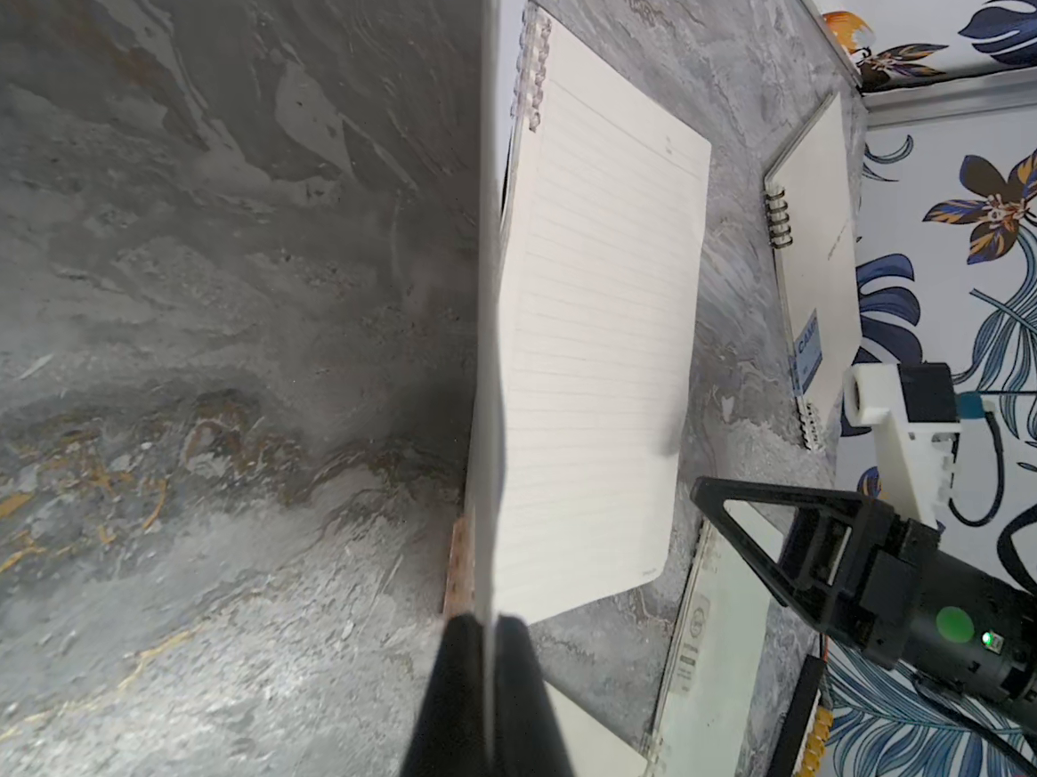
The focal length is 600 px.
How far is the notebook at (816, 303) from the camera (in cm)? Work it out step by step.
Physical span ≈ 26.7 cm
Edges: (802, 127), (826, 420)
Span in the image = √((826 - 802)² + (420 - 127)²) = 294 px
Depth = focal length × physical span / span in the image = 600 × 26.7 / 294 = 54.5 cm
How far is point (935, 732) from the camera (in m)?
0.611
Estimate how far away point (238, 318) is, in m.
0.182
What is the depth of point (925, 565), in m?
0.296
